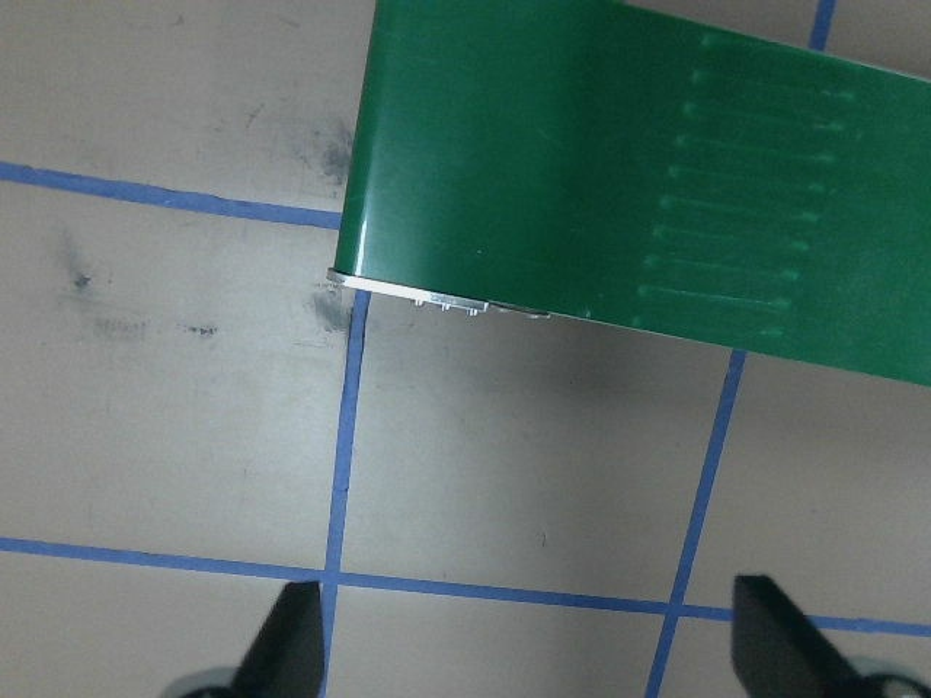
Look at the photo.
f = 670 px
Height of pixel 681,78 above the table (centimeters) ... 6.9
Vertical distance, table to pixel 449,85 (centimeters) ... 7.0
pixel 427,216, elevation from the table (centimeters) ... 7.2
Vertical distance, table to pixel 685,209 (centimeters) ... 7.1
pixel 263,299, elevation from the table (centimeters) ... 0.0
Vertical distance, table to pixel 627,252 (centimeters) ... 7.2
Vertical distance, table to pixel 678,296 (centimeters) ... 7.3
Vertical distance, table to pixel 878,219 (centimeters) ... 6.9
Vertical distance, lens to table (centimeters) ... 41.0
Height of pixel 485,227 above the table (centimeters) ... 7.2
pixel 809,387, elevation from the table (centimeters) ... 0.0
